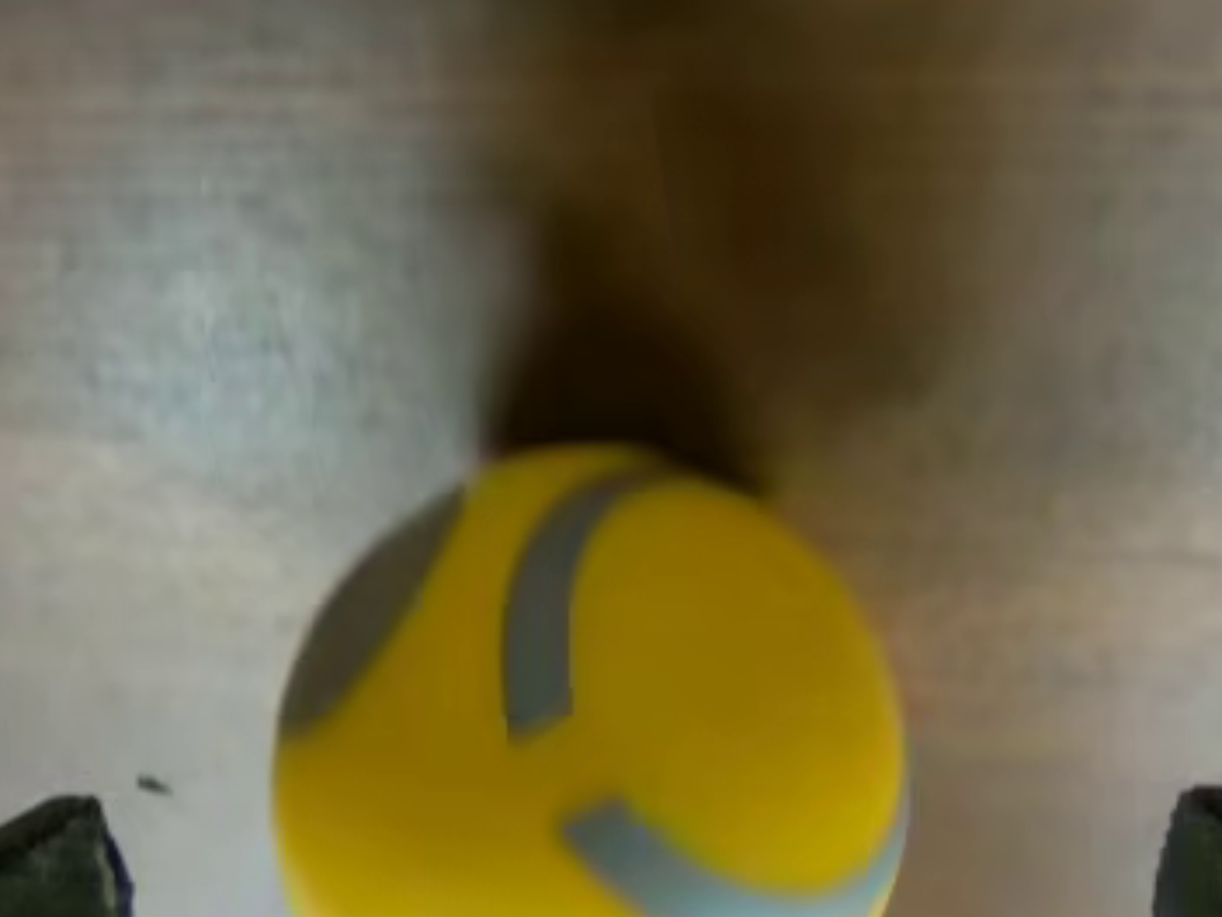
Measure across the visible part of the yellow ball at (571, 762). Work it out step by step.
True size ≈ 5.0 cm
Edge pixels: (275, 762), (900, 762)
Size in the image = 900 − 275 = 625 px
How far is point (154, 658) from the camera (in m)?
0.16
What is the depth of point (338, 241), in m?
0.11
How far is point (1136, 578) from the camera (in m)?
0.12
